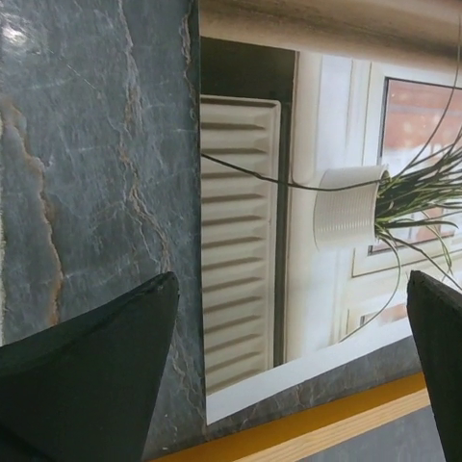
Estimate the distance from the camera to the frame rail at [322, 428]. (Unit: centimeters) Tell me briefly. Answer: The frame rail at [322, 428] sits about 23.3 cm away.
Which way, and how far, should the hand shift sideways to be centered on the frame rail at [322, 428] (centimeters)? Tell me briefly. Answer: That's 1.7 cm to the right.
